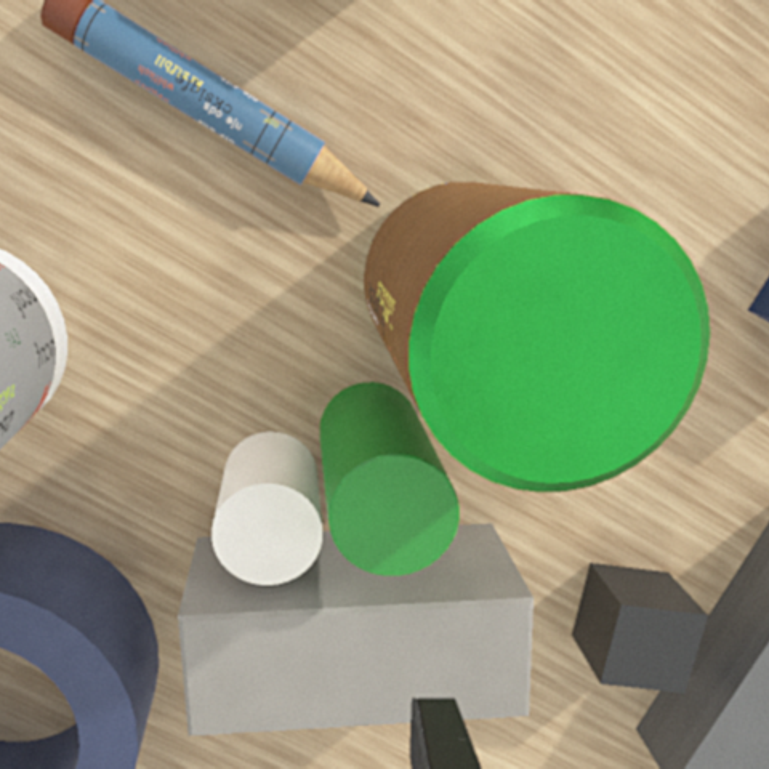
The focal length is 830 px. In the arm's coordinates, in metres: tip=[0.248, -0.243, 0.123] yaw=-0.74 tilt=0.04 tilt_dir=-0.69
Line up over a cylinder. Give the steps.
Cylinder: at (268, 510)
Where the gripper would land: (241, 397)
Error right in the picture ≈ 0.010 m
Error up in the picture ≈ -0.022 m
Picture right, in the arm's axes = (cos(yaw), sin(yaw)) = (cos(-0.74), sin(-0.74)) = (0.738, -0.674)
Picture up, in the arm's axes = (-sin(yaw), cos(yaw)) = (0.674, 0.738)
Move = error right × picture right + error up × picture up = 0.010 × (0.738, -0.674) + (-0.022) × (0.674, 0.738) = (-0.007, -0.023) m
Goal = tip + move = (0.248, -0.243) + (-0.007, -0.023) = (0.241, -0.266) m
Distance to move = √((-0.007)² + (-0.023)²) = 0.024 m
Already lined up (within 0.02 m)? 0.024 ≥ 0.02, so no
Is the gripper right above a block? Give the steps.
Block: at (356, 640)
Where the gripper would land: (241, 397)
Error right in the picture ≈ 0.038 m
Error up in the picture ≈ -0.063 m
Picture right, in the arm's axes = (cos(yaw), sin(yaw)) = (cos(-0.74), sin(-0.74)) = (0.738, -0.674)
Picture up, in the arm's axes = (-sin(yaw), cos(yaw)) = (0.674, 0.738)
Move = error right × picture right + error up × picture up = 0.038 × (0.738, -0.674) + (-0.063) × (0.674, 0.738) = (-0.014, -0.072) m
Goal = tip + move = (0.248, -0.243) + (-0.014, -0.072) = (0.234, -0.315) m
Distance to move = √((-0.014)² + (-0.072)²) = 0.073 m
Lined up (within 0.02 m)? 0.073 ≥ 0.02, so no
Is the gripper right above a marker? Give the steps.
Marker: at (201, 95)
Where the gripper would land: (241, 397)
Error right in the picture ≈ -0.011 m
Error up in the picture ≈ 0.102 m
Picture right, in the arm's axes = (cos(yaw), sin(yaw)) = (cos(-0.74), sin(-0.74)) = (0.738, -0.674)
Picture up, in the arm's axes = (-sin(yaw), cos(yaw)) = (0.674, 0.738)
Move = error right × picture right + error up × picture up = -0.011 × (0.738, -0.674) + 0.102 × (0.674, 0.738) = (0.061, 0.083) m
Goal = tip + move = (0.248, -0.243) + (0.061, 0.083) = (0.309, -0.160) m
Distance to move = √(0.061² + 0.083²) = 0.103 m
Lined up (within 0.02 m)? 0.103 ≥ 0.02, so no
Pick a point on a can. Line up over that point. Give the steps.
Can: at (539, 329)
Where the gripper would land: (241, 397)
Error right in the picture ≈ 0.069 m
Error up in the picture ≈ 0.049 m
Picture right, in the arm's axes = (cos(yaw), sin(yaw)) = (cos(-0.74), sin(-0.74)) = (0.738, -0.674)
Picture up, in the arm's axes = (-sin(yaw), cos(yaw)) = (0.674, 0.738)
Move = error right × picture right + error up × picture up = 0.069 × (0.738, -0.674) + 0.049 × (0.674, 0.738) = (0.084, -0.010) m
Goal = tip + move = (0.248, -0.243) + (0.084, -0.010) = (0.332, -0.253) m
Distance to move = √(0.084² + (-0.010)²) = 0.085 m
Already lined up (within 0.02 m)? 0.085 ≥ 0.02, so no
